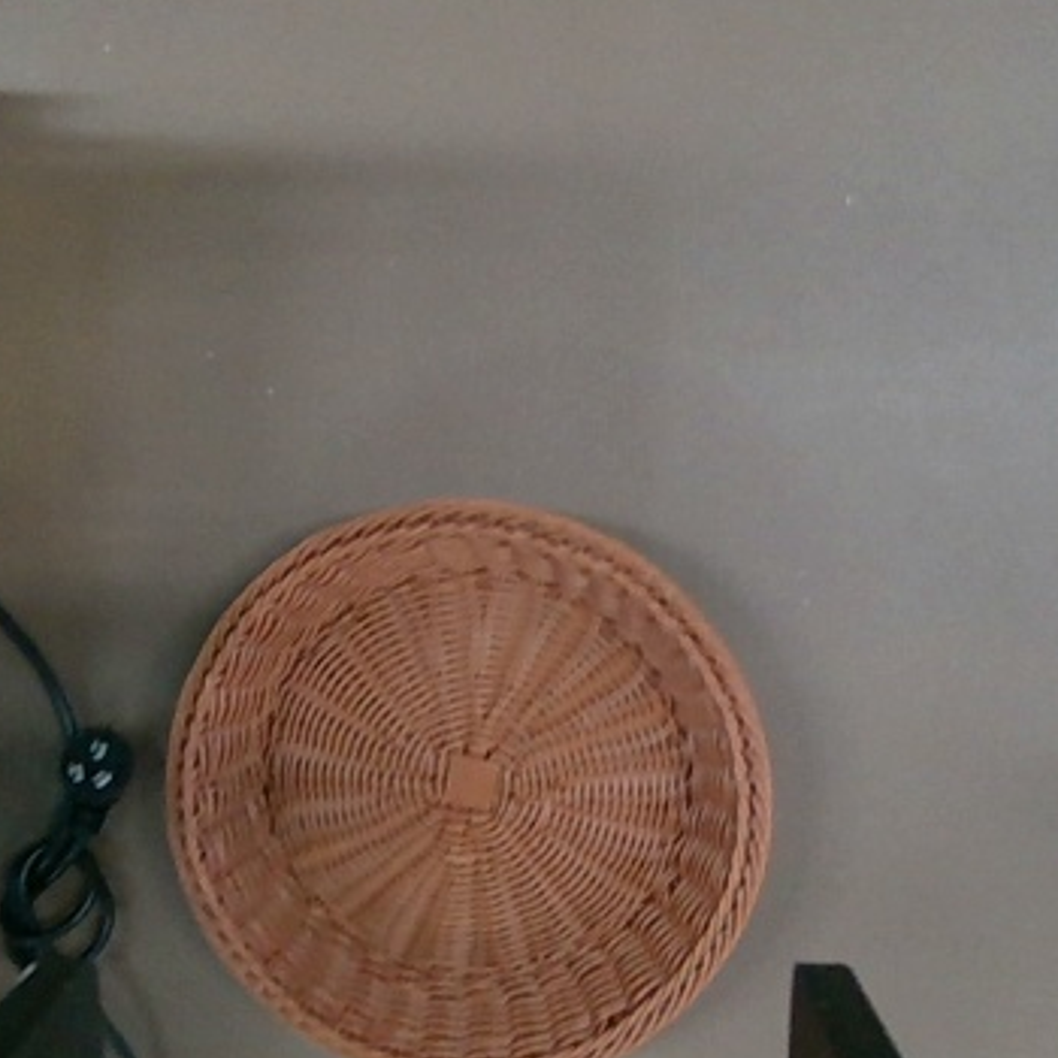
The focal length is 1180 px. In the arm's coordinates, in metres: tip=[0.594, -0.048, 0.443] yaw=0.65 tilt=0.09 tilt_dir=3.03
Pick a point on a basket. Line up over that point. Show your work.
Basket: at (470, 766)
Where the gripper would land: (572, 619)
Gap right in the image ≈ -0.053 m
Gap up in the image ≈ -0.075 m
Image right, in the arm's axes = (cos(yaw), sin(yaw)) = (cos(0.65), sin(0.65)) = (0.796, 0.605)
Image up, in the arm's axes = (-sin(yaw), cos(yaw)) = (-0.605, 0.796)
Move = gap right · image right + gap up · image up = -0.053 · (0.796, 0.605) + (-0.075) · (-0.605, 0.796) = (0.003, -0.092) m
Target = tip + move = (0.594, -0.048) + (0.003, -0.092) = (0.597, -0.140) m
Distance to move = √(0.003² + (-0.092)²) = 0.092 m
Lined up before the move (within 0.02 m)? 0.092 ≥ 0.02, so no
